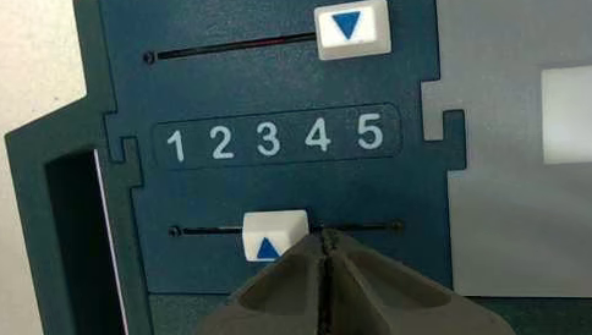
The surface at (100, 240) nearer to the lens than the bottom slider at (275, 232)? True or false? False
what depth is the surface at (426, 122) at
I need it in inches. Roughly 5.6 inches
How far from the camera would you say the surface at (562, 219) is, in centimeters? Roughly 13.8 centimeters
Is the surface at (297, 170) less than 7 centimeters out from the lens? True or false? False
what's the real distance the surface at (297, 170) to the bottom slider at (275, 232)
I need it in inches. Roughly 0.8 inches
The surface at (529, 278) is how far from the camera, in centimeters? Roughly 14.3 centimeters
